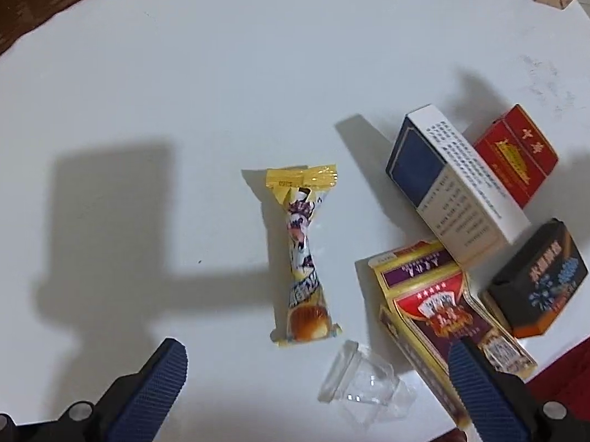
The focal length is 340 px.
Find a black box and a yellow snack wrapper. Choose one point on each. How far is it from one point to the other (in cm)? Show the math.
Black box: pixel (537, 277), depth ~ 19.0 cm
Yellow snack wrapper: pixel (303, 255), depth ~ 18.5 cm
Offset across the image ~ 15.5 cm
Depth offset = 19.0 - 18.5 = 0.5 cm
Straight-line distance = sqrt(offset across the image**2 + depth offset**2) = sqrt(15.5**2 + 0.5**2) = 15.5 cm
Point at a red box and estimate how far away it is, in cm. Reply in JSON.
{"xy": [514, 154], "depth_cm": 20.2}
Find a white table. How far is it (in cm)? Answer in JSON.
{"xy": [153, 58], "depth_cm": 20.8}
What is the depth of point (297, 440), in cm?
20.1
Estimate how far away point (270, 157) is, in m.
0.211
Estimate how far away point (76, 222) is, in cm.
19.6
